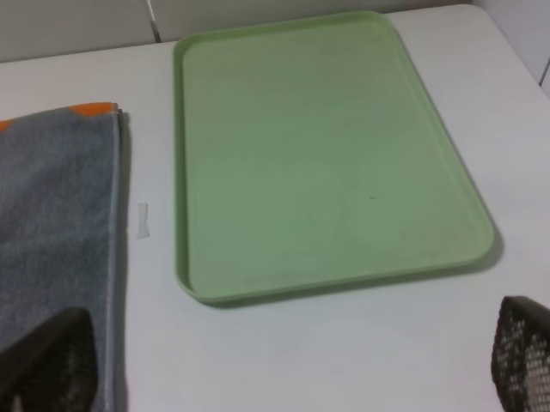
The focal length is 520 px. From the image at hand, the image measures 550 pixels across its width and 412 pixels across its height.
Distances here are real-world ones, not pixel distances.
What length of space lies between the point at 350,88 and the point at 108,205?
0.924ft

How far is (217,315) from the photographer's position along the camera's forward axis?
41.1 centimetres

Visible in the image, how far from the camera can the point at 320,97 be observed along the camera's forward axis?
0.566 meters

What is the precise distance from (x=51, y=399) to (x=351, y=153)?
435mm

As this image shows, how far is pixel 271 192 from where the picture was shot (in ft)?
1.595

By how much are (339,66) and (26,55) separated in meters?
0.377

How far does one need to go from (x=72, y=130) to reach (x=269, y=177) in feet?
0.695

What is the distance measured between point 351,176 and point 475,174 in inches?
4.48

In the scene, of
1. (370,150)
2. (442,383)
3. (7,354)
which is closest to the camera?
(7,354)

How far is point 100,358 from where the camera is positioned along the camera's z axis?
390mm

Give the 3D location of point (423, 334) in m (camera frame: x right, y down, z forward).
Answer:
(0.109, 0.095, 0.394)

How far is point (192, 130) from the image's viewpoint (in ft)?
1.786

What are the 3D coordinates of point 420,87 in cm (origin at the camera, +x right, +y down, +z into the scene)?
(15.2, -12.6, 55.8)

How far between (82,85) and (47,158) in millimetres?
126

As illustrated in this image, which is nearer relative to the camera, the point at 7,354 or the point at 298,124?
the point at 7,354

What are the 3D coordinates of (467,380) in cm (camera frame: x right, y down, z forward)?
(13.3, 12.2, 37.0)

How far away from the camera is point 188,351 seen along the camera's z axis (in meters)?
0.394

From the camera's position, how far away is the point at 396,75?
583mm

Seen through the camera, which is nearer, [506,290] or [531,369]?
[531,369]

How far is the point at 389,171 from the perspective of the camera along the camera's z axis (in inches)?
19.48

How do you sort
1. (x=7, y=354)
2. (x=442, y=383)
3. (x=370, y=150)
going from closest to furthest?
(x=7, y=354)
(x=442, y=383)
(x=370, y=150)

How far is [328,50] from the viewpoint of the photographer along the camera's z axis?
619 mm

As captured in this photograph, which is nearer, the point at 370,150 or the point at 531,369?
the point at 531,369
